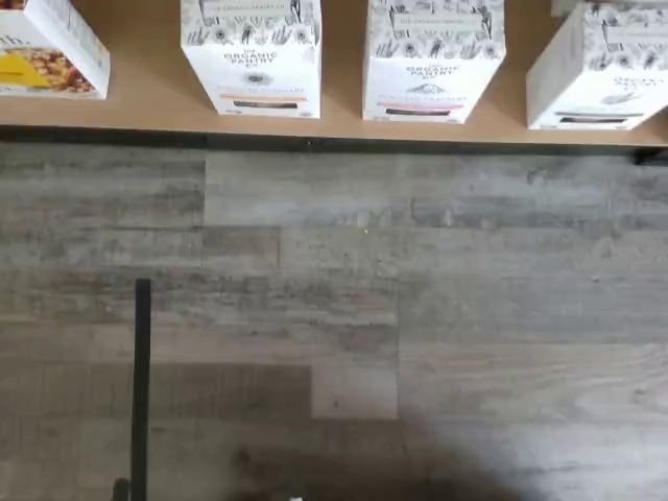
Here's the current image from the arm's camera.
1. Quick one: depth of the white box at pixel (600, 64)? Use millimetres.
Maybe 557 mm.
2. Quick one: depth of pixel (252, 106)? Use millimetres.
Maybe 705 mm.
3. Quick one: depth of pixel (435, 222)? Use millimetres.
Maybe 800 mm.
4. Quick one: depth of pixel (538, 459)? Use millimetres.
Maybe 766 mm.
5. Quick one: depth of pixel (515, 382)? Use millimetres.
Maybe 776 mm.
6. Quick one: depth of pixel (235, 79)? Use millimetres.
Maybe 630 mm.
